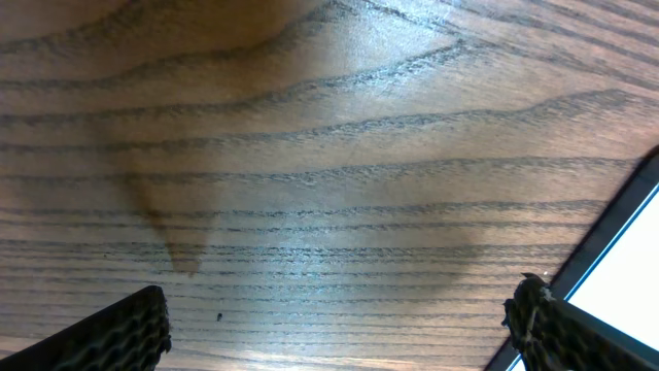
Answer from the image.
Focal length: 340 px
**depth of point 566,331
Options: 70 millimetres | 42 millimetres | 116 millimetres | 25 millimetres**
70 millimetres

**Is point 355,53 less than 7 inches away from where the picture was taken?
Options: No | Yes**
Yes

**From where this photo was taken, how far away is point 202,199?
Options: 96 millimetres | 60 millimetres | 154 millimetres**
96 millimetres

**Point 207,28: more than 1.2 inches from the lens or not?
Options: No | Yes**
Yes

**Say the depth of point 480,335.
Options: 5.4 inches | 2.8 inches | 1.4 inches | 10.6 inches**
5.4 inches

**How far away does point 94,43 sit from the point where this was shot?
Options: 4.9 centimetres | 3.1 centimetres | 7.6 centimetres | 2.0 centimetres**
7.6 centimetres

